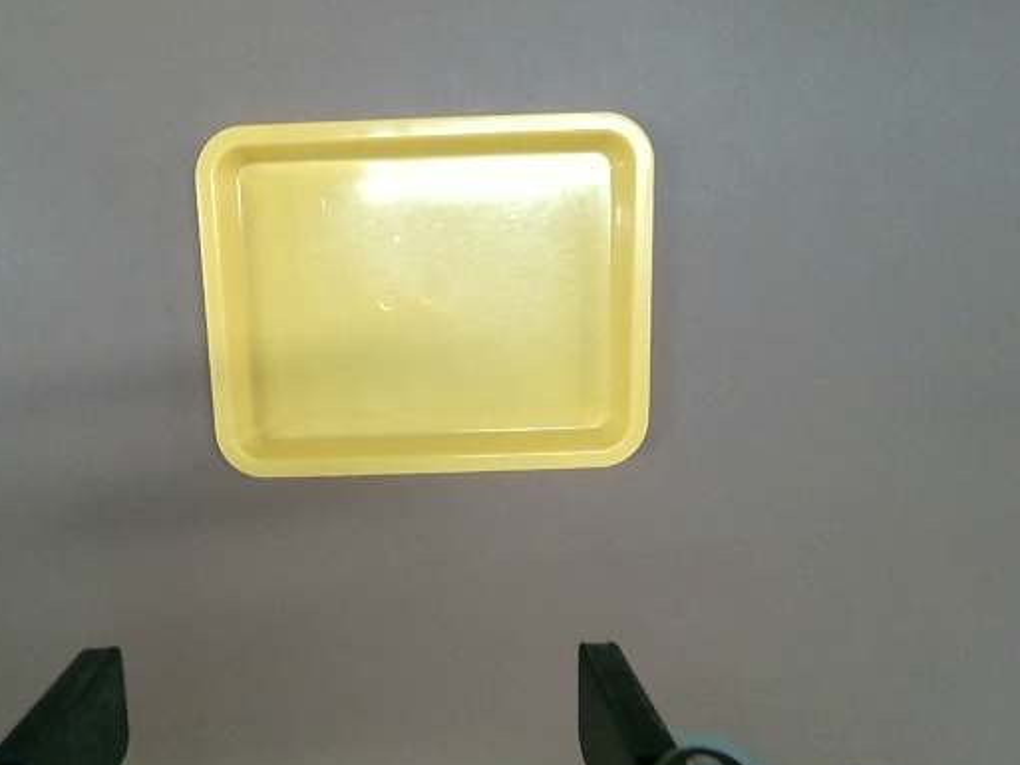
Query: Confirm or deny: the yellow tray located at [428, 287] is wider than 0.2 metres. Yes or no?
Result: Yes
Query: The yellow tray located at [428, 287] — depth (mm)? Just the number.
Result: 596
